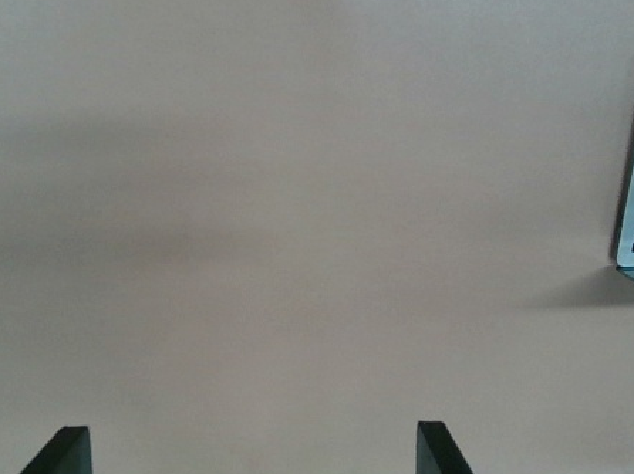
the spot at pixel (528, 364) depth from viewpoint - 0.611 m
the spot at pixel (294, 312) camera range - 0.571 m
measured depth of the spot at pixel (577, 240) - 0.561 m
the spot at pixel (360, 30) z distance from camera - 0.476 m
the spot at pixel (179, 266) depth - 0.545 m
distance between the spot at pixel (577, 240) and the spot at pixel (528, 364) - 0.147 m
